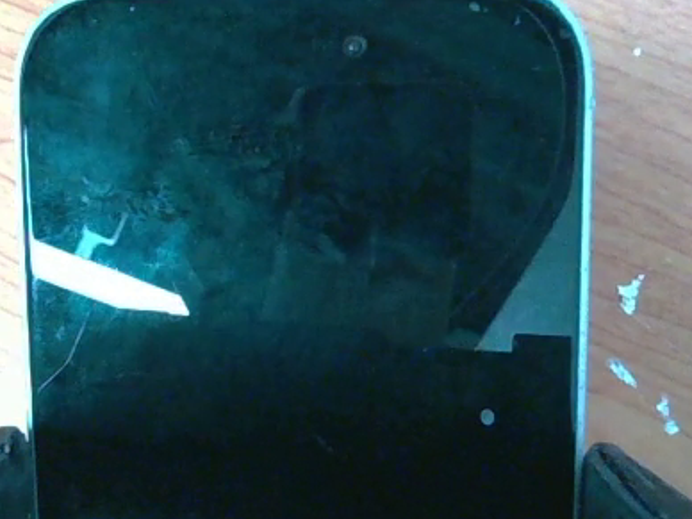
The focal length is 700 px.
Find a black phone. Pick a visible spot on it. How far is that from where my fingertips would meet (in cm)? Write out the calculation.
Where the fingertips would meet: pixel (306, 466), depth ~ 9.6 cm
Black phone: pixel (305, 195), depth ~ 8.7 cm
Forward = object depth - fingertip depth = 8.7 - 9.6 = -0.9 cm
Right of the fingertips ~ 0.0 cm
Down from the fingertips ~ -3.7 cm
Total distance = sqrt(forward**2 + right**2 + down**2) = sqrt((-0.9)**2 + 0.0**2 + (-3.7)**2) = 3.8 cm
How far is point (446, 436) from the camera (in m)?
0.09
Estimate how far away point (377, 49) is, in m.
0.08
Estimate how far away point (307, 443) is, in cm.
8.9
